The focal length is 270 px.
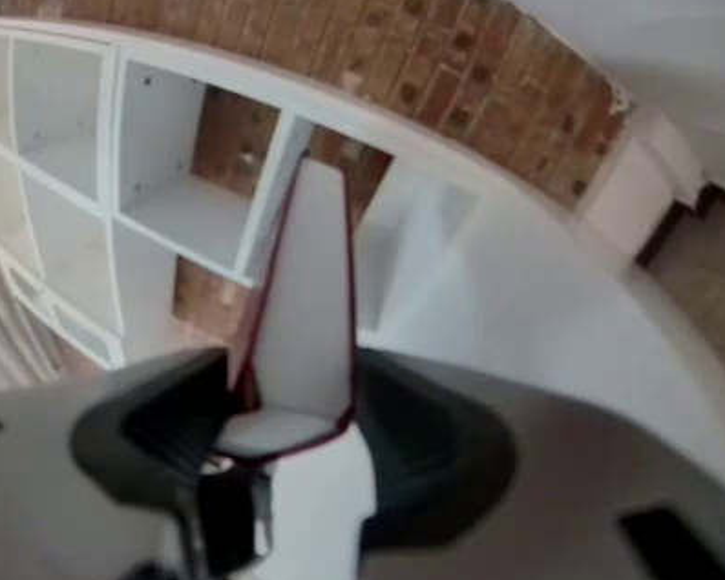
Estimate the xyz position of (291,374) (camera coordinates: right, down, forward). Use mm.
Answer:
(-24, 31, 96)

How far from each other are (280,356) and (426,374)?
4.9 cm

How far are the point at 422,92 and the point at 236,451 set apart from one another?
0.475m

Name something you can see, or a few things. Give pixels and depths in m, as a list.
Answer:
- brick wall (428,31): 0.319 m
- book (305,303): 0.108 m

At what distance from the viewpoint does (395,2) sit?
0.291 meters

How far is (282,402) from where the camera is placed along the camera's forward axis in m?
0.089

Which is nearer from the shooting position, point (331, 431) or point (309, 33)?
point (331, 431)

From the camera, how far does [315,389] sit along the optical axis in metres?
0.096

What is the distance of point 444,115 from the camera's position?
384 mm

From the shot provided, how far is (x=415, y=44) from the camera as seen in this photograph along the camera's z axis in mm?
325

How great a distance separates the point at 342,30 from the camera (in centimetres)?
30.4

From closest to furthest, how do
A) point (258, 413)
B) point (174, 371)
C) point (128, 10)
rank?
1. point (174, 371)
2. point (258, 413)
3. point (128, 10)

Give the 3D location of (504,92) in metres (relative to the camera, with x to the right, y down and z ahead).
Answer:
(0.255, -0.301, 0.372)

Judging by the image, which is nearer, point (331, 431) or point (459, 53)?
point (331, 431)

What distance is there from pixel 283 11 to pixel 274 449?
1.712 ft

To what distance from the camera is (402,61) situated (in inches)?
13.25

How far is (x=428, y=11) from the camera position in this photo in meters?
0.302

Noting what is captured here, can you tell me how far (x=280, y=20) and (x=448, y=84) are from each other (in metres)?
0.287
